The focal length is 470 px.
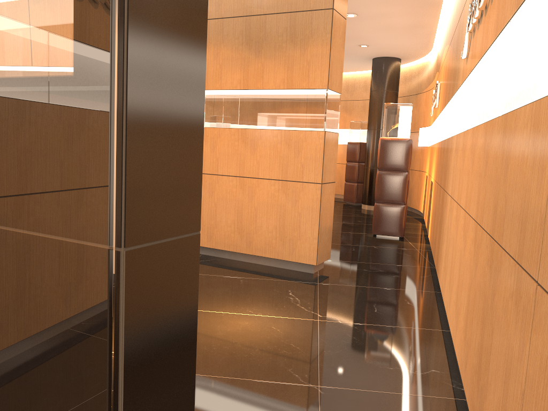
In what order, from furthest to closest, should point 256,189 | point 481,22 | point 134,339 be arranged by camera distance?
point 256,189, point 481,22, point 134,339

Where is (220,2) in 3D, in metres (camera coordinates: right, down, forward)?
(-0.56, -2.15, 5.03)

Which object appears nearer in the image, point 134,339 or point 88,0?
point 88,0

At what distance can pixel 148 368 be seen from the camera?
1587mm

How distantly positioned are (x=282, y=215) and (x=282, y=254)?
1.35 feet

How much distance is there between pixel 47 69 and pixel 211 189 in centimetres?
418

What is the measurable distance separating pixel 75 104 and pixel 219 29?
165 inches

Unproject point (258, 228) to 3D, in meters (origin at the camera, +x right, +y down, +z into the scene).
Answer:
(-0.17, 0.24, 5.06)

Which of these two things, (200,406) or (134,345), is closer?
(134,345)

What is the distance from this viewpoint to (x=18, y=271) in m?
1.08

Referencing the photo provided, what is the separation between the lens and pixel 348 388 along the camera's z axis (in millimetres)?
2552

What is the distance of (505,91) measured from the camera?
2.00 metres

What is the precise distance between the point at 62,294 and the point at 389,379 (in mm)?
2022

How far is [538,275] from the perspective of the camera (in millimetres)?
1280

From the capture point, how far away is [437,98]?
7091 mm

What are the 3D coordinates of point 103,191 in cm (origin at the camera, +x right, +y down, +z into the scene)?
(-49, -4, 135)

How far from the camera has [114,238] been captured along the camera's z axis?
4.68 feet

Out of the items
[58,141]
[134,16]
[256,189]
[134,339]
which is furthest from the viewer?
[256,189]

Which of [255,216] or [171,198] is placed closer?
[171,198]

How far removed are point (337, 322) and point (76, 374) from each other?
246 centimetres

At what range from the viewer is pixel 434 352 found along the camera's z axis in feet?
10.1

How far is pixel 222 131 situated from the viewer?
5158 mm

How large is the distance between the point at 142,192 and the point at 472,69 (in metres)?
2.61
